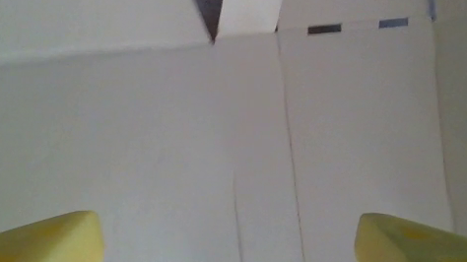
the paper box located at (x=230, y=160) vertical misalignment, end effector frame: Down: 0.04 meters.
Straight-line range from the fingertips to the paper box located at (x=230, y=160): 0.08 meters.
